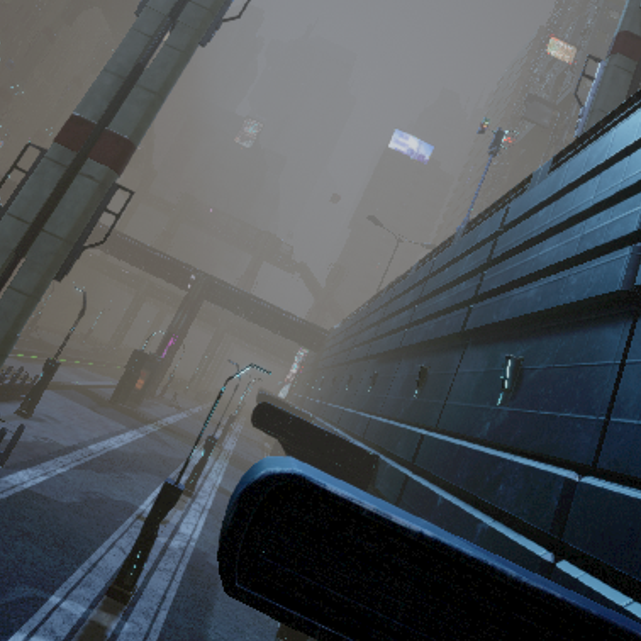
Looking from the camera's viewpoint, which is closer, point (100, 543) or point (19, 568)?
point (19, 568)

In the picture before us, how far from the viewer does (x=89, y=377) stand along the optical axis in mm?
54931

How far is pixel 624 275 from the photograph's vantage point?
7.24 meters

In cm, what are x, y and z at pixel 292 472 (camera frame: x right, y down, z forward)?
(-16, 83, 326)

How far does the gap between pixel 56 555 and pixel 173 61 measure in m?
14.2

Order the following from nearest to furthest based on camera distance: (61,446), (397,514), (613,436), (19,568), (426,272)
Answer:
1. (397,514)
2. (613,436)
3. (19,568)
4. (426,272)
5. (61,446)

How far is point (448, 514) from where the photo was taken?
9660 mm

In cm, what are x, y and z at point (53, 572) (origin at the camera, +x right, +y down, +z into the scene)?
(-568, 522, 1249)

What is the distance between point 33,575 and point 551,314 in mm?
11362

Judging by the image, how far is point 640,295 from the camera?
7131 mm

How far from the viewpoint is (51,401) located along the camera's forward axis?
96.6 feet

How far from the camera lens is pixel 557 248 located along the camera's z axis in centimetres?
965

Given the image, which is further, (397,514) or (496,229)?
(496,229)

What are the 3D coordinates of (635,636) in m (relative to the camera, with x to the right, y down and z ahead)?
(1.78, 1.74, 3.37)

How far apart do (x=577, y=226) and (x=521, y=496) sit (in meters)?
4.56

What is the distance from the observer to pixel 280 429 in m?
15.2

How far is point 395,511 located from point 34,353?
51.3 m

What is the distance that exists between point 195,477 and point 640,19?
25010 mm

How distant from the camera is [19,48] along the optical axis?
6572 centimetres

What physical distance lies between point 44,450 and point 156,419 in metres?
20.2

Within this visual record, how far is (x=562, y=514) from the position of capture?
266 inches

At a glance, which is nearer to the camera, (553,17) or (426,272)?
(426,272)

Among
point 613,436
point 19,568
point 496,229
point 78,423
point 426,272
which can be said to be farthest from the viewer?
point 78,423
